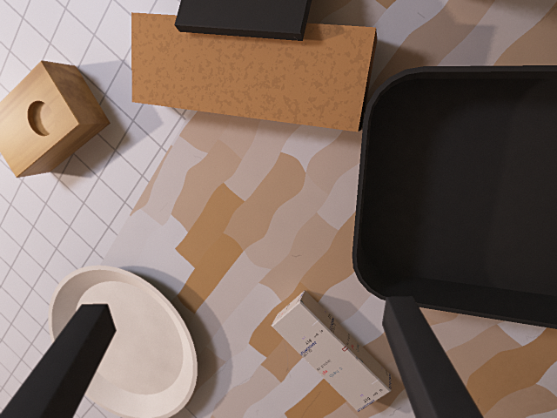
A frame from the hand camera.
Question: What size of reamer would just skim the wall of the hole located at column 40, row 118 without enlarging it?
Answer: Around 2.2 cm

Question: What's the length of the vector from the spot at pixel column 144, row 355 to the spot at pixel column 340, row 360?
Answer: Around 15.8 cm

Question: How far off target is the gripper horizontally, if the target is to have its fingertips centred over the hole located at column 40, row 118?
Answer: Around 18.4 cm

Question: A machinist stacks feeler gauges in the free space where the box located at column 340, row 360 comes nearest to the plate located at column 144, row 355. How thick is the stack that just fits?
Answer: Around 6.3 cm

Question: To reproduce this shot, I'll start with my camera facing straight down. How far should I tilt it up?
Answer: Around 22°

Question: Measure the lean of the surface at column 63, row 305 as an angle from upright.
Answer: Around 55°

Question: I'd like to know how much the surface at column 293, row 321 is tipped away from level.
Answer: Around 0°

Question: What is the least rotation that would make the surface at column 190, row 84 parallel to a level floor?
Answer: Around 0°

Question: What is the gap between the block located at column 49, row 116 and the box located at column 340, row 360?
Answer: Around 17.1 cm

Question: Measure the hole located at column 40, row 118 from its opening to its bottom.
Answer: Around 0.4 cm

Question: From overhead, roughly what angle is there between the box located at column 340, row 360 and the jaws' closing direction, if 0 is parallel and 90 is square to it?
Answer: Around 43°

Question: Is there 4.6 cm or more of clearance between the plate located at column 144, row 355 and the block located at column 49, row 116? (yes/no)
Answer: Yes

